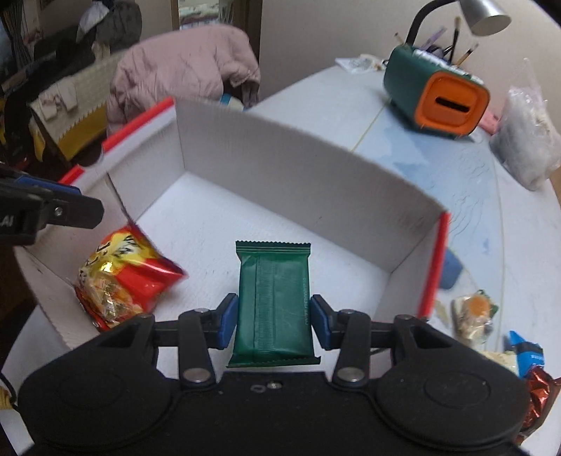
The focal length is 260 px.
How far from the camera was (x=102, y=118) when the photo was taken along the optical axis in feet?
4.06

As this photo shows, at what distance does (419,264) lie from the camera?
0.578 feet

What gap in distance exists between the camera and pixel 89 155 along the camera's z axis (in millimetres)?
1298

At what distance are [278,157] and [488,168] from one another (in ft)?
1.59

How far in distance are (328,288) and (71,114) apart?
1619 mm

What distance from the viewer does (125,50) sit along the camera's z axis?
113.0 centimetres

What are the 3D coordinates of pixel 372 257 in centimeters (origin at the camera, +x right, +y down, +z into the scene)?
(9.8, 1.9, 25.1)

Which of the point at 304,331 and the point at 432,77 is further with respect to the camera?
the point at 432,77

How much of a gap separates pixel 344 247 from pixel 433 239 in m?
0.11

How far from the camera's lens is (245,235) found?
0.27m

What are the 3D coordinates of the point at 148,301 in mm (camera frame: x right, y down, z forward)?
(-100, 50, 187)

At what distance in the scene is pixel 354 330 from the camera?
0.08 meters

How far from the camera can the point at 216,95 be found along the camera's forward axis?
2.374 ft

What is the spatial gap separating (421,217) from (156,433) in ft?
0.69

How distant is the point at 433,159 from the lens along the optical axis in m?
0.38

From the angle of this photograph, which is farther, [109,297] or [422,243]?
[422,243]

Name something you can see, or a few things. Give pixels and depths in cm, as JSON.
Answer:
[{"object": "green bar", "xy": [274, 298], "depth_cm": 14.2}]

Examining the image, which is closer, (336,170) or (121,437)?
(121,437)
